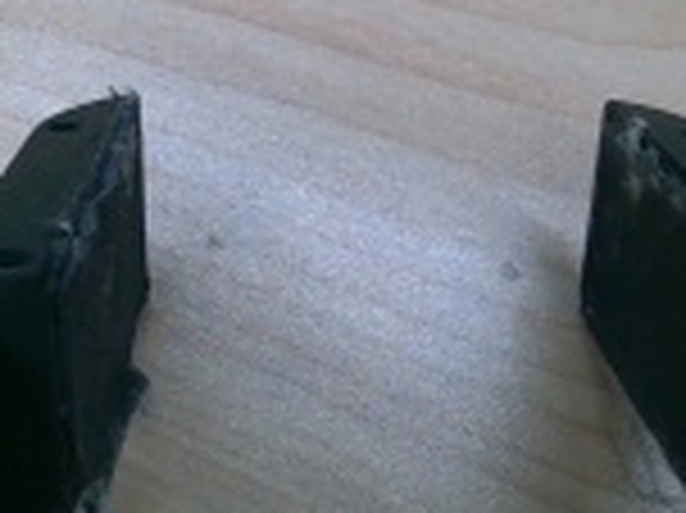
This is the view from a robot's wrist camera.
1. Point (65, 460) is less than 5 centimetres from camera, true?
no
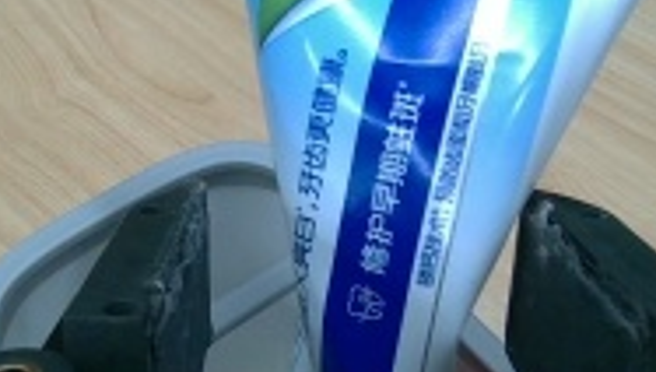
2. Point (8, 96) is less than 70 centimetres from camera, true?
yes
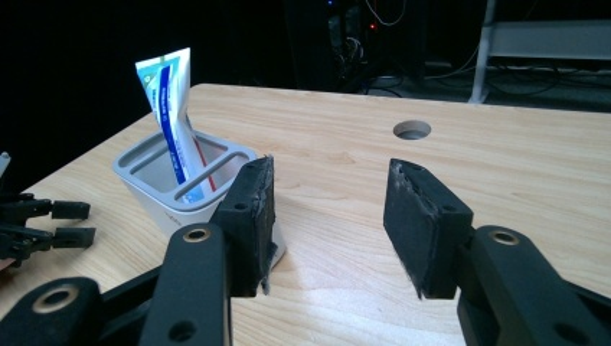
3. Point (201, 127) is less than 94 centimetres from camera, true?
yes
